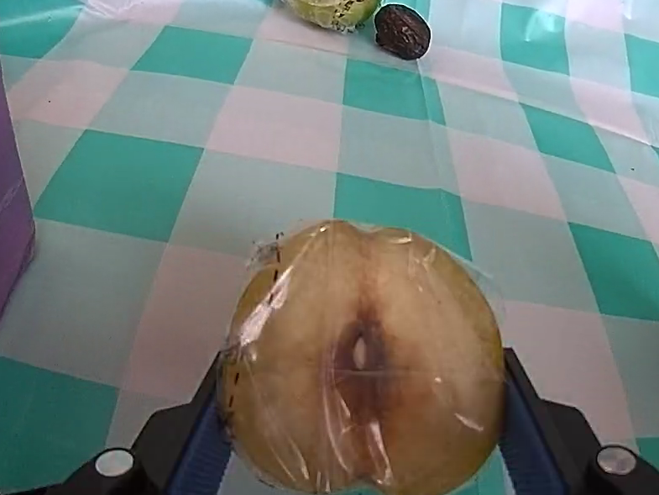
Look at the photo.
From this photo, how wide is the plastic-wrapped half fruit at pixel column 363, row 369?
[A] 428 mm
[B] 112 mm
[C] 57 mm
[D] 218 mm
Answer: [C] 57 mm
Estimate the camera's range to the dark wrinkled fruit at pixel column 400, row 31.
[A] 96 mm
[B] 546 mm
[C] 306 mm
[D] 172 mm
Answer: [C] 306 mm
